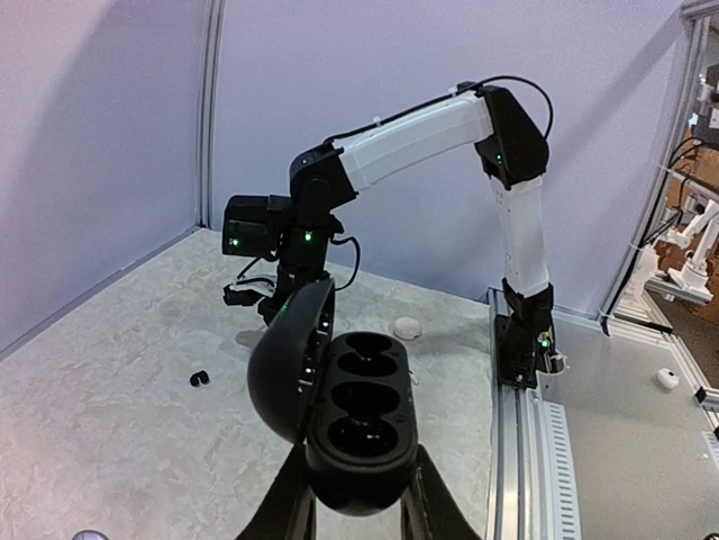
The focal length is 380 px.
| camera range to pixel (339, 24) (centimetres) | 68.0 |
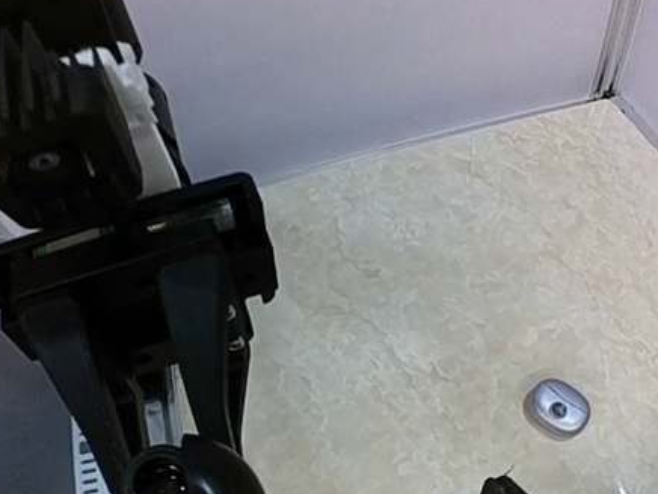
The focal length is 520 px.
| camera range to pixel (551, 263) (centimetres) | 55.2 |
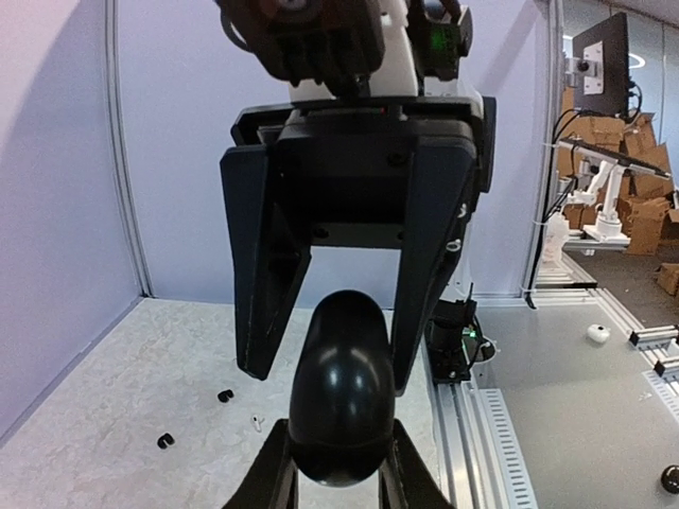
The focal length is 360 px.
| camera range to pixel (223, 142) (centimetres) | 77.0 |
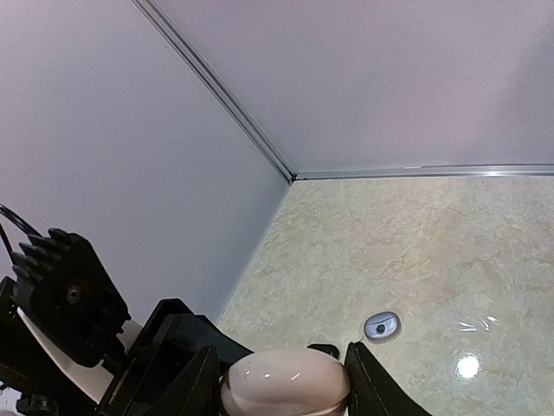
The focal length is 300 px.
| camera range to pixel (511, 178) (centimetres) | 46.1 |
